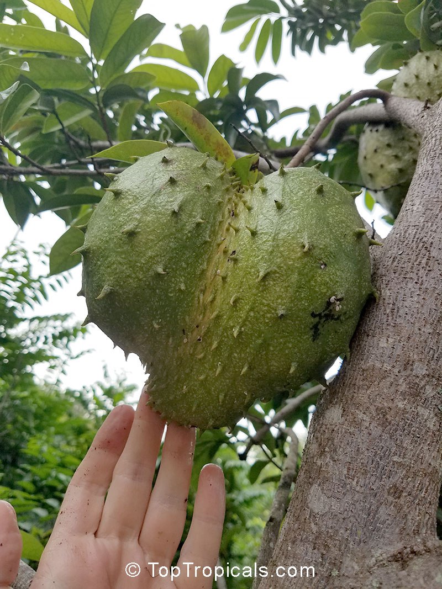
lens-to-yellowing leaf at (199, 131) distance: 18 inches
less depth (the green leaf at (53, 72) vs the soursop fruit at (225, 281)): The soursop fruit
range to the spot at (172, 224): 15 inches
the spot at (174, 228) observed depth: 15 inches
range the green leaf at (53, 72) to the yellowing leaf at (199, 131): 6 inches
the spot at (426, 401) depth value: 14 inches
